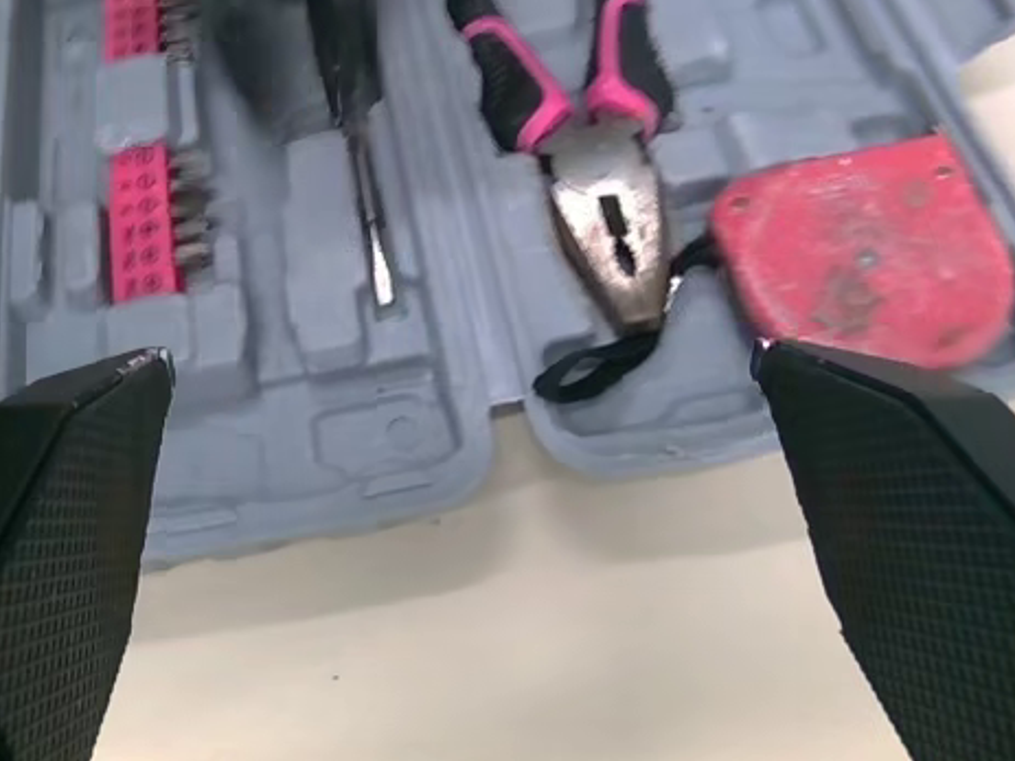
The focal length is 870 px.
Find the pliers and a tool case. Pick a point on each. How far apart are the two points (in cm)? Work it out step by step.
Pliers: pixel (603, 183), depth ≈ 21.1 cm
Tool case: pixel (325, 419), depth ≈ 20.0 cm
Gap in the image plane ≈ 8.7 cm
Depth gap = 21.1 - 20.0 = 1.1 cm
Distance = √(gap in the image plane² + depth gap²) = √(8.7² + 1.1²) = 8.8 cm
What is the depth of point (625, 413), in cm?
19.0
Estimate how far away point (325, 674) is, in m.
0.182
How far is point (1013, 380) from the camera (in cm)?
17.5
